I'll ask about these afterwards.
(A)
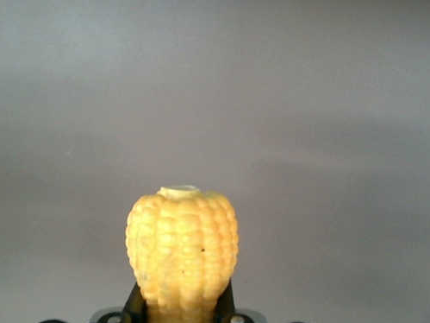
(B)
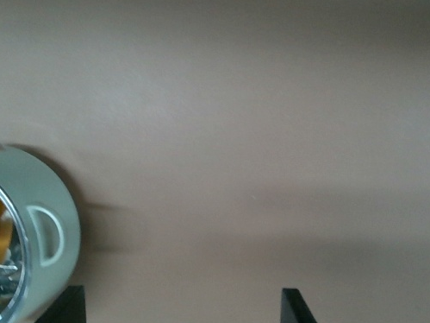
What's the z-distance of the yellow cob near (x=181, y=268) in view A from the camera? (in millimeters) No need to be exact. 123
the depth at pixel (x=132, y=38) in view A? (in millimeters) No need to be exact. 367
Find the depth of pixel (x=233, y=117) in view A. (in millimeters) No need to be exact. 379
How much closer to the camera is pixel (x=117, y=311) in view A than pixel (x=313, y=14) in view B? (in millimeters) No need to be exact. 332
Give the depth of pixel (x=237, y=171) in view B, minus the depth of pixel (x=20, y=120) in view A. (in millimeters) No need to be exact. 71
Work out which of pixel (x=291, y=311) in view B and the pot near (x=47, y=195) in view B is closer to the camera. pixel (x=291, y=311) in view B
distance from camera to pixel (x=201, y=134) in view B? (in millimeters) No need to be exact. 472
